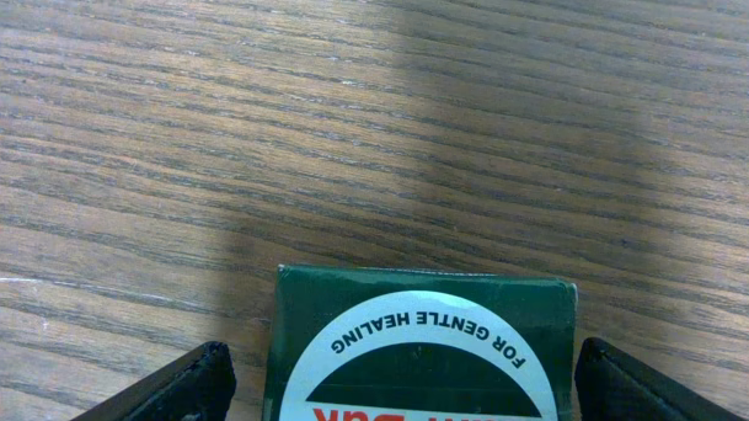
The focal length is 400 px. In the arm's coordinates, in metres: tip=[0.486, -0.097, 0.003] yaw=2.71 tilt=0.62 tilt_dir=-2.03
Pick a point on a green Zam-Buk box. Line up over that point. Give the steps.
Green Zam-Buk box: pixel (421, 355)
Going straight down, the gripper lands at: (391, 361)
Error right in the picture ≈ 0.006 m
Error up in the picture ≈ 0.004 m
Picture right, in the arm's axes = (cos(yaw), sin(yaw)) = (cos(2.71), sin(2.71)) = (-0.908, 0.418)
Picture up, in the arm's axes = (-sin(yaw), cos(yaw)) = (-0.418, -0.908)
Move = error right × picture right + error up × picture up = 0.006 × (-0.908, 0.418) + 0.004 × (-0.418, -0.908) = (-0.007, -0.001) m
Target = tip + move = (0.486, -0.097) + (-0.007, -0.001) = (0.479, -0.098) m
Length of the move = √((-0.007)² + (-0.001)²) = 0.007 m
Lined up before the move (within 0.02 m)? 0.007 < 0.02, so yes
